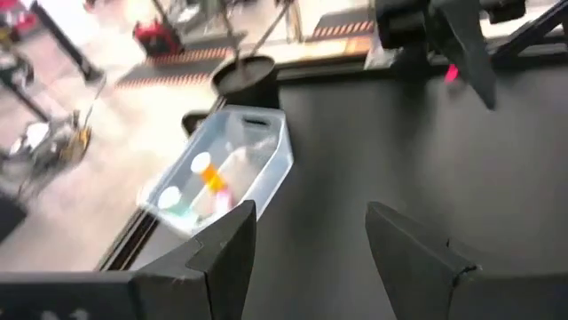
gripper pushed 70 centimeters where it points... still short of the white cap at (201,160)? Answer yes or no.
No
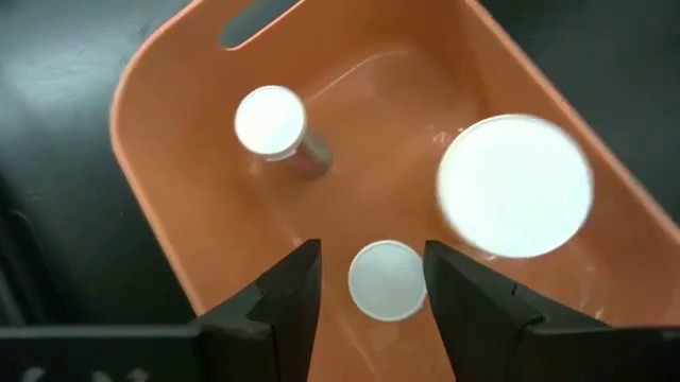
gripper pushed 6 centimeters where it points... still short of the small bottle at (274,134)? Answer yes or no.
No
